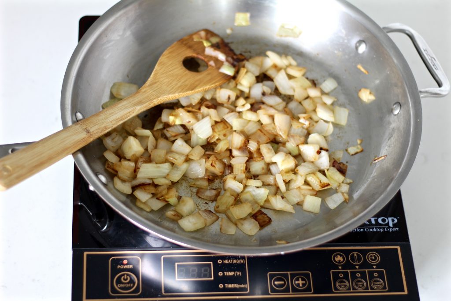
(1) How wide does the power button located at [125, 276] measure? Tell me briefly.
Solution: 25 mm, roughly.
(2) What's the actual width across the chopped onion located at [153, 170]? Tell me briefly.
Solution: My estimate is 13 mm.
(3) What length does the digital display have? Tell me briefly.
Solution: Best guess, 31 mm.
(4) How far from the digital display located at [194, 270] is the power button located at [125, 276]? Tell me briefly.
Solution: About 57 mm apart.
(5) Quick question, how long is the chopped onion located at [153, 170]? Tell me briefly.
Solution: Maybe 31 mm.
